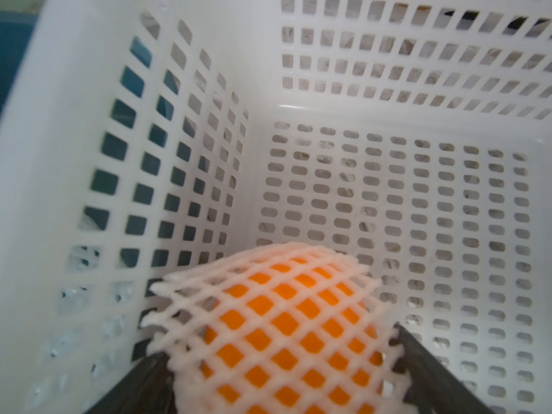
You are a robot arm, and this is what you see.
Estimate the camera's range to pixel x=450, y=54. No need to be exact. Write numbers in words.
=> one hundred twelve millimetres
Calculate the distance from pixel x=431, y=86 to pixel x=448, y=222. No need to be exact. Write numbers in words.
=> seventy-seven millimetres
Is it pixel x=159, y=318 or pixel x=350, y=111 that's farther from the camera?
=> pixel x=350, y=111
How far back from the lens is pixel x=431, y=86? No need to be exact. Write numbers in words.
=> one hundred twenty-eight millimetres
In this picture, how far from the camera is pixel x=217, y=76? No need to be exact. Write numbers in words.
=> one hundred ten millimetres
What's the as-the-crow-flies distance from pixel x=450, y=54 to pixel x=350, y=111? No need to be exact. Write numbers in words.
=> fifty-six millimetres
